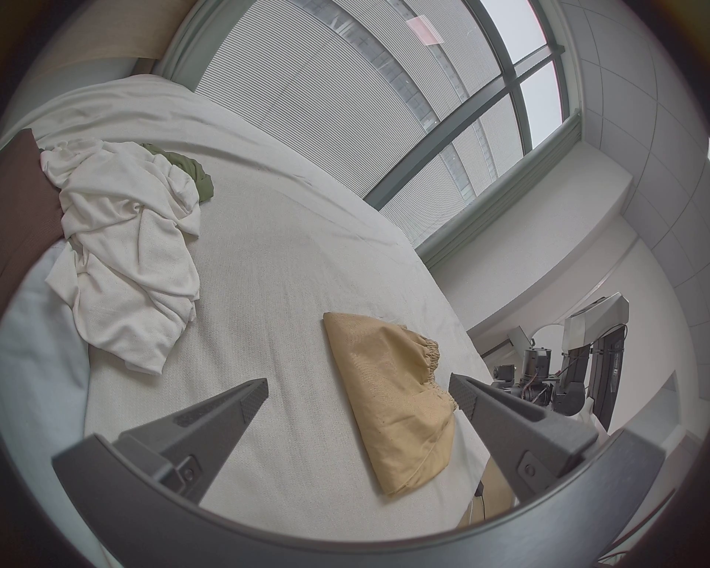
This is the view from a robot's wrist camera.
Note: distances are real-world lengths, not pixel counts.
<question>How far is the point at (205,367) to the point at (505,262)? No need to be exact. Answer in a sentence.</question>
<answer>They're about 2.22 meters apart.</answer>
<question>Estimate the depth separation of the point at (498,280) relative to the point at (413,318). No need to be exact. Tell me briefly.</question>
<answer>Close to 1.10 meters.</answer>
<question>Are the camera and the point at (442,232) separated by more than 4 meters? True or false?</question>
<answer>false</answer>
